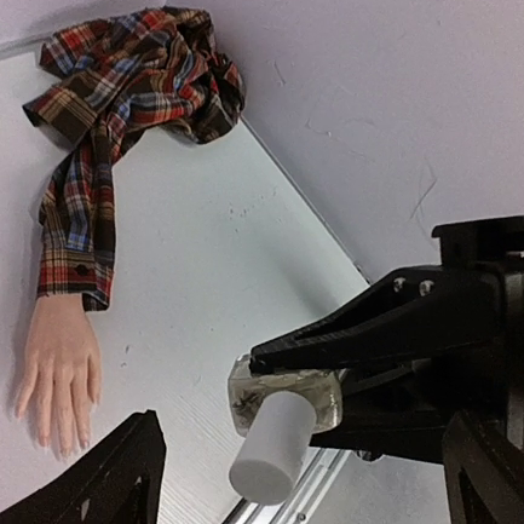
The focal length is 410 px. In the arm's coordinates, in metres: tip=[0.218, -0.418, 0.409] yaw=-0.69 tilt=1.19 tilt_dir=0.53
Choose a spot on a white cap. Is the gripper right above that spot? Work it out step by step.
White cap: pixel (264, 472)
Where the gripper would land: (307, 435)
Offset right in the picture ≈ -0.017 m
Offset up in the picture ≈ -0.010 m
Picture right, in the arm's axes = (cos(yaw), sin(yaw)) = (cos(-0.69), sin(-0.69)) = (0.771, -0.637)
Picture up, in the arm's axes = (-sin(yaw), cos(yaw)) = (0.637, 0.771)
Move = offset right * picture right + offset up * picture up = -0.017 * (0.771, -0.637) + (-0.010) * (0.637, 0.771) = (-0.019, 0.003) m
Target = tip + move = (0.218, -0.418) + (-0.019, 0.003) = (0.199, -0.415) m
Length of the move = sqrt((-0.019)^2 + 0.003^2) = 0.019 m
Lined up (within 0.02 m)? 0.019 < 0.02, so yes
